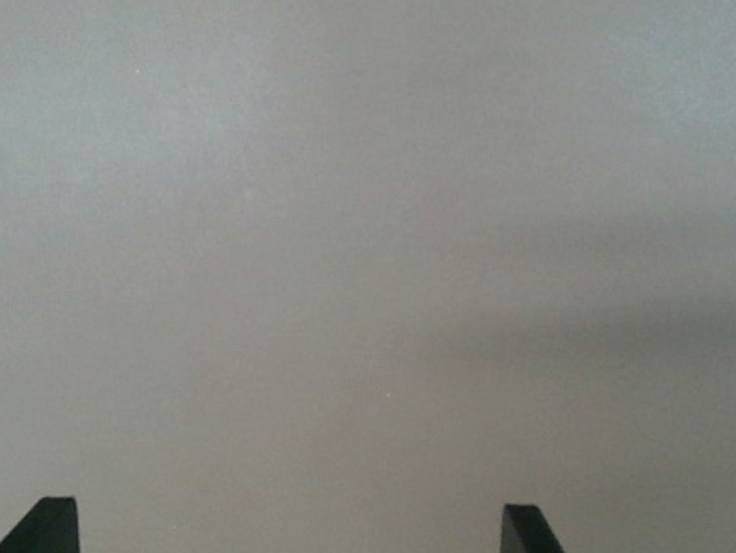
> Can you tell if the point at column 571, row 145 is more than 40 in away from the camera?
No.
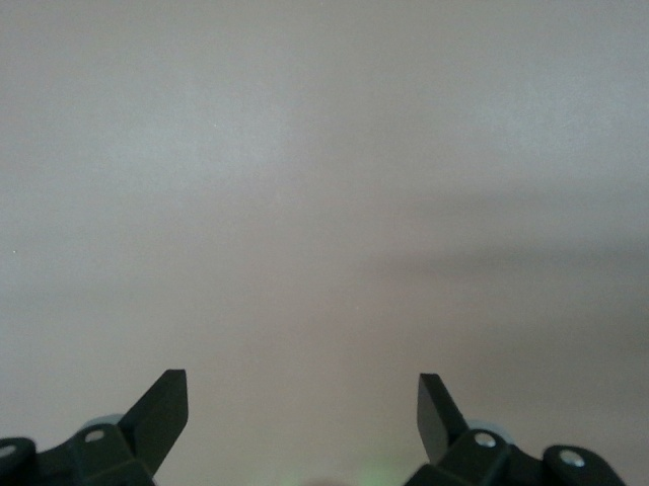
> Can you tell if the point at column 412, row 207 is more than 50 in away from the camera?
No.
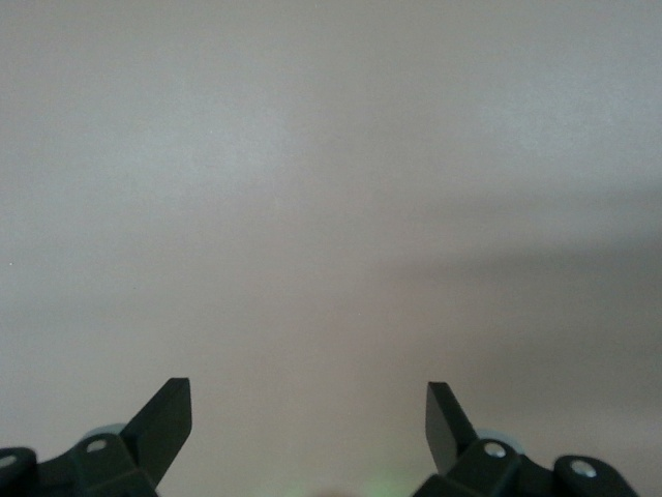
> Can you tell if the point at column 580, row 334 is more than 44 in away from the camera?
No.
